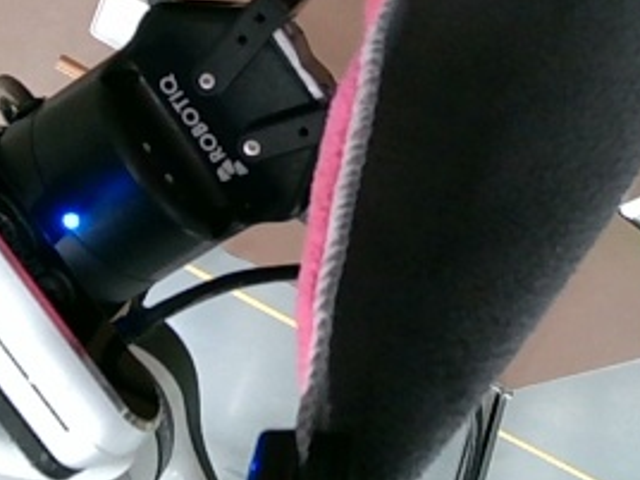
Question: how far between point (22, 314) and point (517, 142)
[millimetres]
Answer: 172

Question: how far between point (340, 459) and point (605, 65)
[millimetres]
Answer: 99

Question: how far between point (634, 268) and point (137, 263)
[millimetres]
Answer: 838

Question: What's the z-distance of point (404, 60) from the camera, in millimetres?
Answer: 171

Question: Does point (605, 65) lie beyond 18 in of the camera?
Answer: no

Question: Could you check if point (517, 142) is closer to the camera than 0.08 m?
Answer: no

